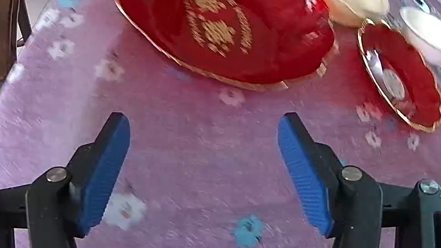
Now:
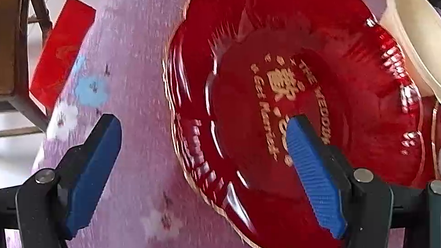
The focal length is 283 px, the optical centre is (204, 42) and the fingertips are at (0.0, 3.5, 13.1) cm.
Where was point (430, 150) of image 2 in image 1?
[362, 60]
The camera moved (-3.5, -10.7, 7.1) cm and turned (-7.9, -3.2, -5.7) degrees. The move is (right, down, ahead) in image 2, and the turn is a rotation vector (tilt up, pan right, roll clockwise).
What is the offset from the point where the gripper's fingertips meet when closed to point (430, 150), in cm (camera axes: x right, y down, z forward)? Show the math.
In image 1: (362, 60)
Lens distortion: too large to triangulate
Depth by eye ≈ 19.7 cm
Right of the camera ≈ 22.3 cm
Down from the camera ≈ 10.6 cm
Offset = (right, down, depth) - fingertips = (22.3, 10.6, 19.7) - (0.0, 3.5, 13.1) = (22.3, 7.1, 6.6) cm
Between the fingers? no
